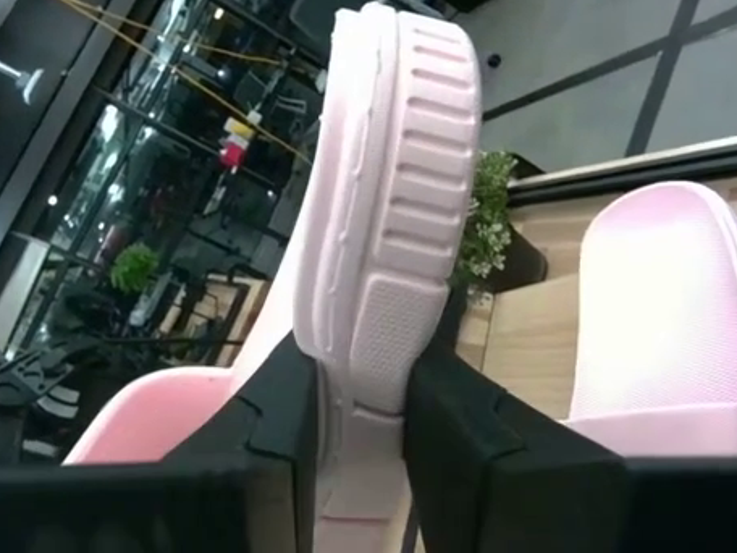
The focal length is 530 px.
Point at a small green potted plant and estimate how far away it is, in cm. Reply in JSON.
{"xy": [133, 269], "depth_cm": 236.3}
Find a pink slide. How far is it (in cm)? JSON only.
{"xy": [671, 385], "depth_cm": 21.8}
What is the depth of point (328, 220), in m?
0.086
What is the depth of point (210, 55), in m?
4.450
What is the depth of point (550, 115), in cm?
217.0
